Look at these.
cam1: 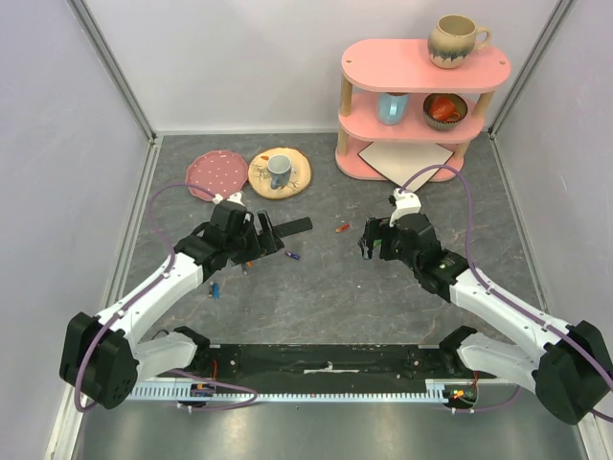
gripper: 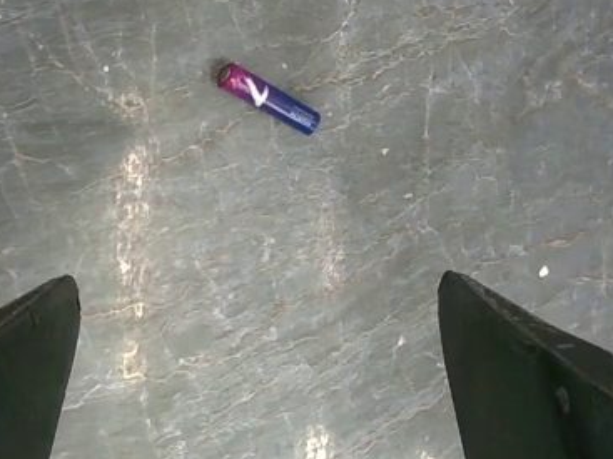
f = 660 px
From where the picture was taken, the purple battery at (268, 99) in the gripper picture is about 240 millimetres away.
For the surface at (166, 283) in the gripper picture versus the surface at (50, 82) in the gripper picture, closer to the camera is the surface at (50, 82) in the gripper picture.
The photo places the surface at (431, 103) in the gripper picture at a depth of 292 millimetres.
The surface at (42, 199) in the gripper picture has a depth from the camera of 217 millimetres.
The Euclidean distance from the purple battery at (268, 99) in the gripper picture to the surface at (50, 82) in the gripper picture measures 76 millimetres.
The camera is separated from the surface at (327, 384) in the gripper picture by 307 millimetres.
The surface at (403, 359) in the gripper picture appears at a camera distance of 328 millimetres.
